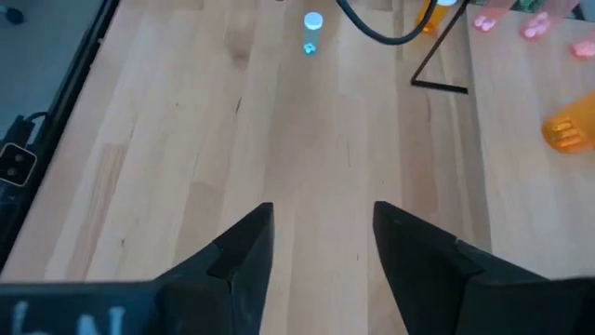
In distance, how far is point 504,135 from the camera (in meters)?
0.277

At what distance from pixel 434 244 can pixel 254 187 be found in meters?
0.333

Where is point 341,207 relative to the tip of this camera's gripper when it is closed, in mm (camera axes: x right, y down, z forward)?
(47, 36, 281)

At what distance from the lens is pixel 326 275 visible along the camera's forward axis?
356mm

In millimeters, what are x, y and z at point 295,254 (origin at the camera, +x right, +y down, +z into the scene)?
(-2, 107, 363)

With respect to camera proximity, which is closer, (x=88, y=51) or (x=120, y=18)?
(x=88, y=51)

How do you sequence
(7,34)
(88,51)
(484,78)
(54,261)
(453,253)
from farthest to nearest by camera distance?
(7,34) → (88,51) → (54,261) → (484,78) → (453,253)

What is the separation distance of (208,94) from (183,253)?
8.98 inches

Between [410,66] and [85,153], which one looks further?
[410,66]

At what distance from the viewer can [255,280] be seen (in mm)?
77

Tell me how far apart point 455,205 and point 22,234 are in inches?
21.33

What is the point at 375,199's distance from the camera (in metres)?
0.398

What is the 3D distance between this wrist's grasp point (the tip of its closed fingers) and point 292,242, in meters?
0.271

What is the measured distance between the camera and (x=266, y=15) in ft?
1.688

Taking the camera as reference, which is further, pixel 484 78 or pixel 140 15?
pixel 140 15

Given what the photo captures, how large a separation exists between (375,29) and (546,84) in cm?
28.9

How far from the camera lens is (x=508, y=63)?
31.2 cm

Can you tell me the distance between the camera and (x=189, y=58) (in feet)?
1.537

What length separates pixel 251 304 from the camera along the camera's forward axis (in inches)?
2.95

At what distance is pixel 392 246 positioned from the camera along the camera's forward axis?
0.094m

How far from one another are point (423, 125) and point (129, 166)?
1.374 feet

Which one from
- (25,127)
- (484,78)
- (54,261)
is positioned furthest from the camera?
(25,127)

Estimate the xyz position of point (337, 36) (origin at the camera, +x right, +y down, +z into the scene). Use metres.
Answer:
(0.068, -0.218, 0.506)

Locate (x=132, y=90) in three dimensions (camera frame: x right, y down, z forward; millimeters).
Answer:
(-242, -110, 439)

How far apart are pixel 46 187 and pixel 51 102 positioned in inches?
4.90

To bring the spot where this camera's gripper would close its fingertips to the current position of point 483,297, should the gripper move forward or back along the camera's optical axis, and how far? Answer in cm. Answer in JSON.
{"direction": "back", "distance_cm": 5.4}

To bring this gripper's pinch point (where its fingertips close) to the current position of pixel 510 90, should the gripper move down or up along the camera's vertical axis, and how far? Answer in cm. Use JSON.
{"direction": "up", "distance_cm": 9.4}
